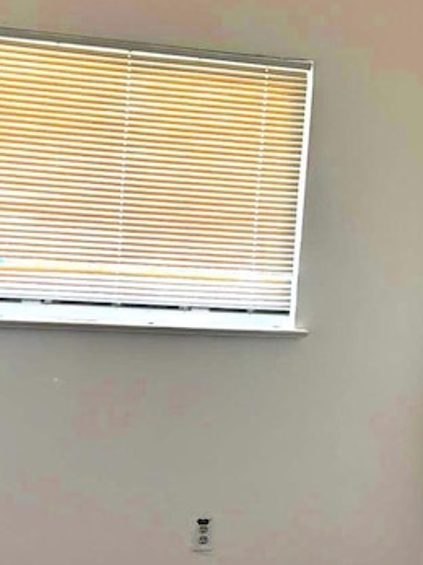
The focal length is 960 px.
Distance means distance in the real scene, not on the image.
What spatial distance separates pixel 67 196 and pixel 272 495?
4.41ft

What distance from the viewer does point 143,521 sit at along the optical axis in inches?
136

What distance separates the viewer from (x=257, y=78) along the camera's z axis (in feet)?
11.6

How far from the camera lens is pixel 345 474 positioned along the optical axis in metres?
3.67

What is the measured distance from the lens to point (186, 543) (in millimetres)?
3499

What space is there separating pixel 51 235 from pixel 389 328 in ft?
4.40

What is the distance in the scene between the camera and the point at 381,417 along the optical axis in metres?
3.72

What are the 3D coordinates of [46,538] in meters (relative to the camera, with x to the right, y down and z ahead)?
(-0.59, 0.91, 3.35)

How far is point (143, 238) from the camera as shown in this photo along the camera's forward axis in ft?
11.3

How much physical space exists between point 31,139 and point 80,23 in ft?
1.43

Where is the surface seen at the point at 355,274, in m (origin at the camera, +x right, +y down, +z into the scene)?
(0.54, -0.03, 3.67)

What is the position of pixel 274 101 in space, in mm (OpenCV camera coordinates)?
(226, -659, 3575)

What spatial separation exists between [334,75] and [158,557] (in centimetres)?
189

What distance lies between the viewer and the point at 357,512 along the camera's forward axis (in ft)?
12.1

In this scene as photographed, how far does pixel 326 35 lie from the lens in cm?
362

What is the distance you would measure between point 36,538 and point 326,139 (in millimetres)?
1800

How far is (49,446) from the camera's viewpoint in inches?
132

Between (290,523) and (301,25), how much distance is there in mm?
1851
